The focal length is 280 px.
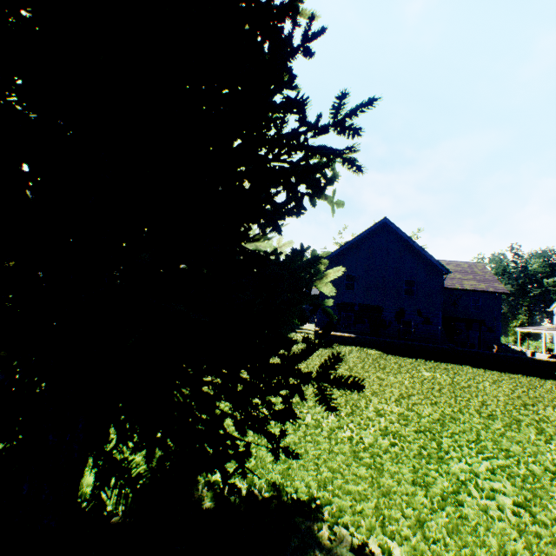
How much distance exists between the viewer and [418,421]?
6.28 meters

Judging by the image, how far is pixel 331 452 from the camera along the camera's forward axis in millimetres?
4398

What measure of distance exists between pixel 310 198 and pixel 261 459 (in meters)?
3.69

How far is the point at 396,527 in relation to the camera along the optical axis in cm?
290

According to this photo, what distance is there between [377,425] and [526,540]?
9.88 feet

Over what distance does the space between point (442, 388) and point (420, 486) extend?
7.44m

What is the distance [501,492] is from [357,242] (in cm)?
2260

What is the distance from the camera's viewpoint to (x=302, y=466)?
3.99 metres

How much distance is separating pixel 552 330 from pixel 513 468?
45.0 metres

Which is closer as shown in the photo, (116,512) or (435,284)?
(116,512)

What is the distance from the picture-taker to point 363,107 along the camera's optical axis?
7.00 ft

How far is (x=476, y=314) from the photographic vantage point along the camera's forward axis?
31.9 meters

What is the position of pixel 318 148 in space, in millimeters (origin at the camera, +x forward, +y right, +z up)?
(2176, 316, 1010)

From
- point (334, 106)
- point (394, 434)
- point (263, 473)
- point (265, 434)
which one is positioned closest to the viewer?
point (265, 434)

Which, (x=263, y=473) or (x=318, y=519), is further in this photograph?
(x=263, y=473)

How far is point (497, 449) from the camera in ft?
17.3

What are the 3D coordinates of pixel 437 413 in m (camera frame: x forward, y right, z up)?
(7.20, 4.13, -3.52)

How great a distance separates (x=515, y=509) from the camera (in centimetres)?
362

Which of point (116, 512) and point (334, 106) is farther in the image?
point (116, 512)

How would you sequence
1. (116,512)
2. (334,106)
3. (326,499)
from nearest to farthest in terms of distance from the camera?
(334,106) < (116,512) < (326,499)

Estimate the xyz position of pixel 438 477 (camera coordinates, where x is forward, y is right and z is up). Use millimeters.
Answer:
(4129, 2381, -2961)

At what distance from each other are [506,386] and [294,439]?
38.5ft

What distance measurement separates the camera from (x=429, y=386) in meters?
10.1
